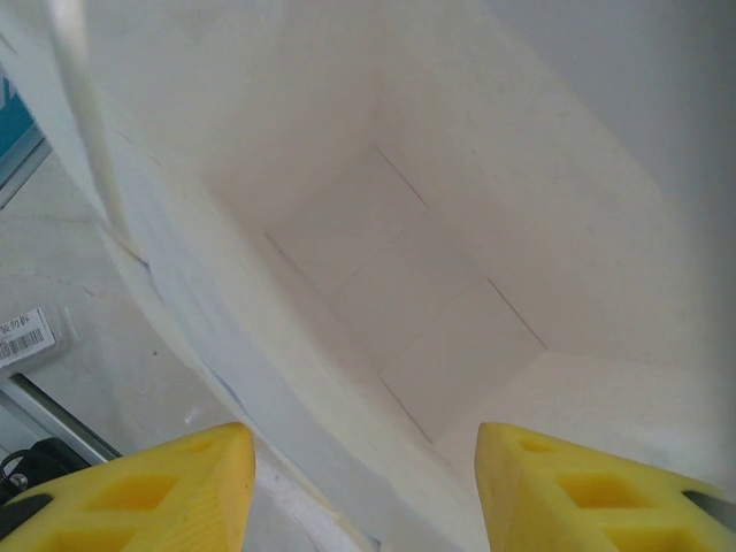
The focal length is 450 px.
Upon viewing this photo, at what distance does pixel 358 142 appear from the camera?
0.34m

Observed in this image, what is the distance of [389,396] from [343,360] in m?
0.04

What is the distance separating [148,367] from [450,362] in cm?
23.0

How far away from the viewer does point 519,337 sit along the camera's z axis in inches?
13.59

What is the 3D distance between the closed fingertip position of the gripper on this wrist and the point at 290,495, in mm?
275

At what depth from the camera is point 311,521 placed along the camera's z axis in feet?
1.08

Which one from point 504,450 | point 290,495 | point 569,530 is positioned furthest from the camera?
point 290,495

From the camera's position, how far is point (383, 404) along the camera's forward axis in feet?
1.11

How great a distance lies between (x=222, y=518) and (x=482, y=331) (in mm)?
295

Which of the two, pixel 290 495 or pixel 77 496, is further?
pixel 290 495

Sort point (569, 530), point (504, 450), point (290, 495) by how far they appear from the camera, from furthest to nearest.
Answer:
1. point (290, 495)
2. point (504, 450)
3. point (569, 530)

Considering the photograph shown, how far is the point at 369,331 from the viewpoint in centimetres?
34.6

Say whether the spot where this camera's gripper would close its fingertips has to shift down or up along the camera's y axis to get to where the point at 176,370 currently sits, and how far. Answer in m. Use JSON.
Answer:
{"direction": "down", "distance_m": 0.036}

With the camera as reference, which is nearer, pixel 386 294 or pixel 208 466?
pixel 208 466

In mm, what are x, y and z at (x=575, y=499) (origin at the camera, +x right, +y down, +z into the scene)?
(34, 35, 71)

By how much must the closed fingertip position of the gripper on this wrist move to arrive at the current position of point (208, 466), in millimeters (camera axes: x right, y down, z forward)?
(-25, -5, -21)

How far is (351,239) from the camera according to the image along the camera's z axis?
0.35m

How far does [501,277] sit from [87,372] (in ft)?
1.05

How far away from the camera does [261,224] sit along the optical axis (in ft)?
1.15

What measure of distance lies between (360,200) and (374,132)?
0.05m

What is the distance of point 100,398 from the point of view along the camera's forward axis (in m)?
0.34

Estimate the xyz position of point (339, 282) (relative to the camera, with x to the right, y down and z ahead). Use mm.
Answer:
(-17, 4, 351)

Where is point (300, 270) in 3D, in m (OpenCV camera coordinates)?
(-0.047, -0.005, 0.352)

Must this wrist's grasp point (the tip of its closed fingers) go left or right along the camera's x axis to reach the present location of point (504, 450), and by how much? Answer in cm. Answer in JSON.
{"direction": "right", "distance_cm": 2.4}

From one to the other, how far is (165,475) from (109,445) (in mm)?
326

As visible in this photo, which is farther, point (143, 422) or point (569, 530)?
point (143, 422)

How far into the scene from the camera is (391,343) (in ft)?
1.13
